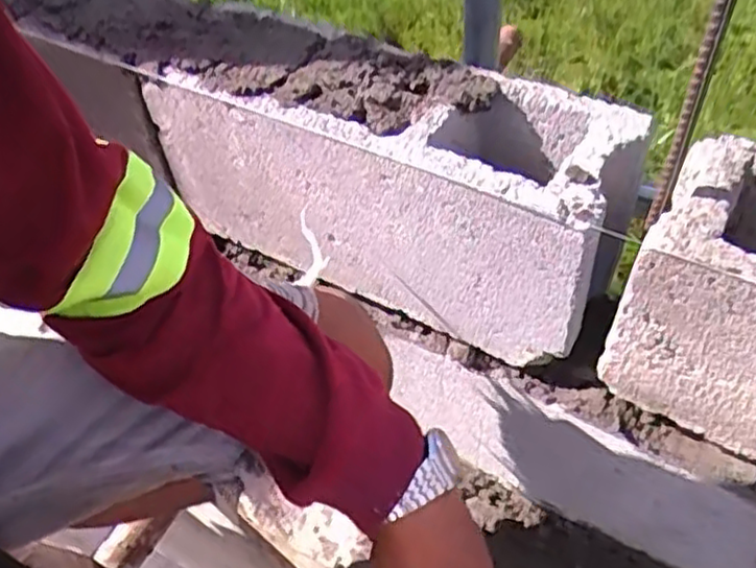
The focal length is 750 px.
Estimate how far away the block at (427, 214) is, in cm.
62.5
